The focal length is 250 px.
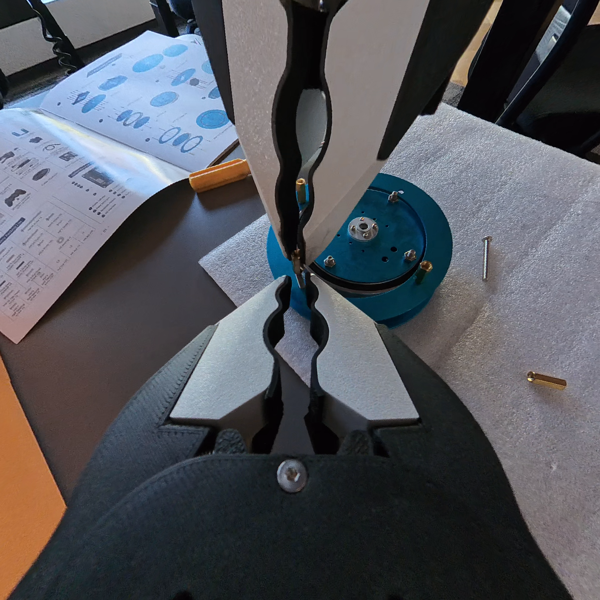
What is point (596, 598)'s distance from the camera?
0.341 ft

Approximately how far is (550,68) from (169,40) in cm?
79.1

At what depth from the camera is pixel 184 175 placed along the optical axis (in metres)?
0.249

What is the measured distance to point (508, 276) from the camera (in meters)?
0.174

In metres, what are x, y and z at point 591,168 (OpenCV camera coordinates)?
(0.247, -0.111, 0.213)

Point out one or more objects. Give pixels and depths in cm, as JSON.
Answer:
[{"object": "foam sheet", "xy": [487, 194], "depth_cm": 20.9}, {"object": "loose brass standoff", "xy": [547, 380], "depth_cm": 13.7}, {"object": "open instruction booklet", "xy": [97, 156], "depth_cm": 25.7}, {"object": "blue metal wheel", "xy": [400, 302], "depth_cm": 14.7}, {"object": "long screw", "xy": [485, 258], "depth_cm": 17.7}, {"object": "yellow tool handle", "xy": [221, 175], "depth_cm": 23.6}]

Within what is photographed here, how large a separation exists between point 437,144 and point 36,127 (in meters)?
0.437

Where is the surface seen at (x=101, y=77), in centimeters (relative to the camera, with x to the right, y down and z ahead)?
(-27.0, -30.2, 34.3)

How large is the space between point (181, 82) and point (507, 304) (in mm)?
447

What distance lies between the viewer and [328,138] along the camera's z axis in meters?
0.090

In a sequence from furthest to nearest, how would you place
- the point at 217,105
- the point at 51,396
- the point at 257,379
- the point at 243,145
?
the point at 217,105, the point at 51,396, the point at 243,145, the point at 257,379

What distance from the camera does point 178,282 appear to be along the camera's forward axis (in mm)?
198

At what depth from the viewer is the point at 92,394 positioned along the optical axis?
16.3cm

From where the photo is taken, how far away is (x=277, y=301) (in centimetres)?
10.9

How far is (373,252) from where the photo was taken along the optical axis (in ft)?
0.534

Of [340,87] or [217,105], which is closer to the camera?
[340,87]

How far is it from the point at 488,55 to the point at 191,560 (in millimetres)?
723

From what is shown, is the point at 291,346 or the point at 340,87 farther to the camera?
the point at 291,346
